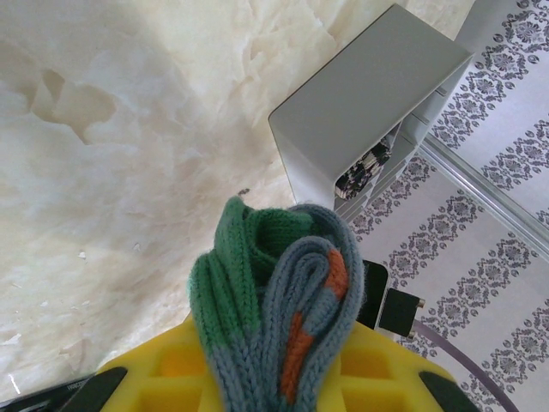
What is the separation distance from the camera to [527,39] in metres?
0.454

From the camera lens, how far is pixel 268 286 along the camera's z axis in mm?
69

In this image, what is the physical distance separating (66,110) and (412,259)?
0.728 metres

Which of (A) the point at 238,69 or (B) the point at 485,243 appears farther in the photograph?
(B) the point at 485,243

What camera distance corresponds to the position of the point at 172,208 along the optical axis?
284mm

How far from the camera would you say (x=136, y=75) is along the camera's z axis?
0.163 metres

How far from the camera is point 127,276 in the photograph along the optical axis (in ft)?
1.050

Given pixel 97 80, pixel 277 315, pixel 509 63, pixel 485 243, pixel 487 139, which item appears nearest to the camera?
pixel 277 315

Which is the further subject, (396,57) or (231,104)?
(396,57)

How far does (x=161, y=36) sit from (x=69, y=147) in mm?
71

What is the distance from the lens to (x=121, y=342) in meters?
0.456

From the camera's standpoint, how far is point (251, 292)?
0.220 feet

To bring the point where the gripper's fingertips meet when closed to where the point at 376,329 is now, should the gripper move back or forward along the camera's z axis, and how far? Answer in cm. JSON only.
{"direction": "forward", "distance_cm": 8.7}

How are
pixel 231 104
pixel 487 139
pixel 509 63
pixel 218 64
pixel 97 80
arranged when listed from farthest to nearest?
1. pixel 487 139
2. pixel 509 63
3. pixel 231 104
4. pixel 218 64
5. pixel 97 80

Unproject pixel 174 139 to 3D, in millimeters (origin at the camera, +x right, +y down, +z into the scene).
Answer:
(-61, -45, 219)

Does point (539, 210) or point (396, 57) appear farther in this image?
point (539, 210)

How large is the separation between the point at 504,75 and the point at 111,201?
23.29 inches

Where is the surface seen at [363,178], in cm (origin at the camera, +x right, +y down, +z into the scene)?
(7.7, -2.4, 27.6)

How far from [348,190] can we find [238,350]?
0.226 metres

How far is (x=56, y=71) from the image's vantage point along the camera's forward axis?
5.32 inches

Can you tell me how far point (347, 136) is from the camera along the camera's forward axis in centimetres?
26.0

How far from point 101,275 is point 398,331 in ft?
0.772

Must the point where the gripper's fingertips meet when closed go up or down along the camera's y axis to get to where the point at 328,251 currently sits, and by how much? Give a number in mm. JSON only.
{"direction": "up", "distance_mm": 25}

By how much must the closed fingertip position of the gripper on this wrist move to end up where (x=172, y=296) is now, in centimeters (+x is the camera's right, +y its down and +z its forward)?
(-13.2, 8.6, 36.8)

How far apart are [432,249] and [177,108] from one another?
0.692 metres

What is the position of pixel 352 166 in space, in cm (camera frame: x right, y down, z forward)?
(6.7, -3.3, 26.8)

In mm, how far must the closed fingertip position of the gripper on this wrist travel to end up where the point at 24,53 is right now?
132
